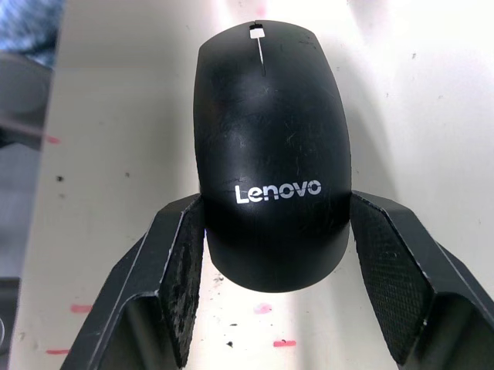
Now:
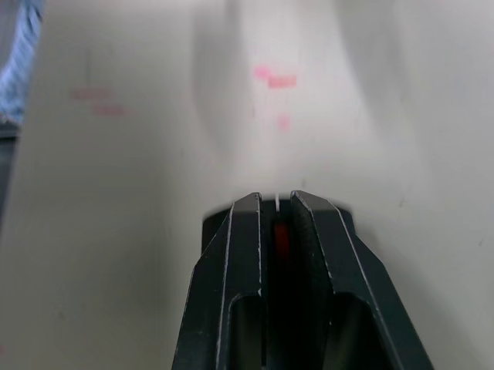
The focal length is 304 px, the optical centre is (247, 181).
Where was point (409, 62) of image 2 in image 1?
out of view
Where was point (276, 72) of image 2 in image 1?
out of view
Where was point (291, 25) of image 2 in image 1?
out of view
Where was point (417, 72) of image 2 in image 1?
out of view
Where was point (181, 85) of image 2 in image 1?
out of view
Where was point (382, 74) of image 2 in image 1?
out of view
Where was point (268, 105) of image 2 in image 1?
out of view
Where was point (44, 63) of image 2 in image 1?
out of view
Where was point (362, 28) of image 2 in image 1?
out of view
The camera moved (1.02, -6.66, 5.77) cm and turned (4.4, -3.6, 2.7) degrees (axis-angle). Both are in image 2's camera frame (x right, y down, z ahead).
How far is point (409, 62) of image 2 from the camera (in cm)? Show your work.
Same point in image 1: out of view, so can't triangulate
Depth ≈ 14.3 cm
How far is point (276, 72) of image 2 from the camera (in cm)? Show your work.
Same point in image 1: out of view, so can't triangulate
Depth ≈ 14.3 cm
